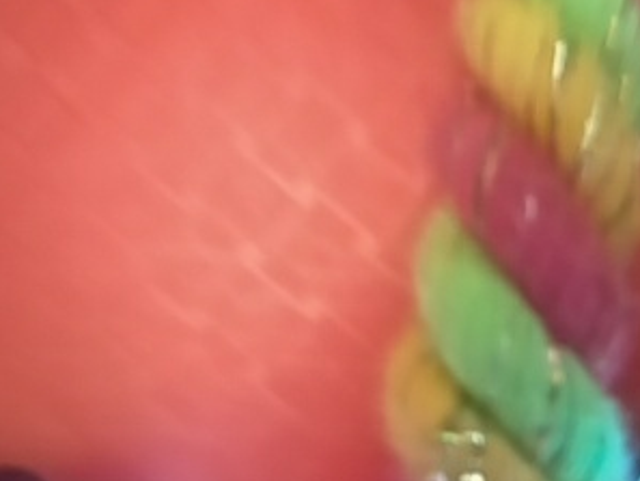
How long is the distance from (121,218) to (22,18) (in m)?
0.028

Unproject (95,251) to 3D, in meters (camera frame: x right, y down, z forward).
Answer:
(-0.025, 0.001, 0.082)

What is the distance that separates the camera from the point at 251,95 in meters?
0.081

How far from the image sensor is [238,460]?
3.11 inches

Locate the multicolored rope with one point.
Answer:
(535, 350)

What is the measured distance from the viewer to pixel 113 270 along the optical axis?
0.267ft

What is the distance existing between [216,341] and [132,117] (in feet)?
0.090

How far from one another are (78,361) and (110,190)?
0.020 m

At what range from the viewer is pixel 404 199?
0.259ft

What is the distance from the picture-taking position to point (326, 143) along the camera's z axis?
3.16 inches

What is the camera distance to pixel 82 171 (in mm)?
83

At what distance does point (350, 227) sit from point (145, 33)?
0.033 metres

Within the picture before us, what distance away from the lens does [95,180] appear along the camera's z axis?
0.270 ft

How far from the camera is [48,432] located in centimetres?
8.1

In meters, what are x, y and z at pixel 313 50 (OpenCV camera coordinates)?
(-0.001, -0.022, 0.081)
